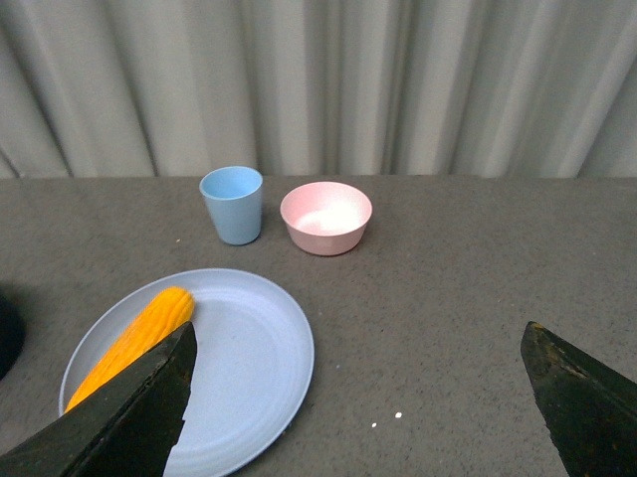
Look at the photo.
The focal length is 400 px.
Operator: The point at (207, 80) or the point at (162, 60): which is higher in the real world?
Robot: the point at (162, 60)
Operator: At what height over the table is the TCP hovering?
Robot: 26.0 centimetres
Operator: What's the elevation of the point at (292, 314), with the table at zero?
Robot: 2.4 centimetres
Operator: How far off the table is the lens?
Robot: 34.1 centimetres
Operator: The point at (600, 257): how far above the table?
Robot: 0.0 centimetres
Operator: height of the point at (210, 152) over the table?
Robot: 4.4 centimetres
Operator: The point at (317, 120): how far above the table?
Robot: 8.6 centimetres
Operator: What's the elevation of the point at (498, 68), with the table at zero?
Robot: 16.4 centimetres
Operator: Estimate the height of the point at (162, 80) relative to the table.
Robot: 15.5 centimetres
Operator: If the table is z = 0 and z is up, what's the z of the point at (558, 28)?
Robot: 22.0 centimetres
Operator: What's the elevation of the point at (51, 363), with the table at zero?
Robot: 0.0 centimetres
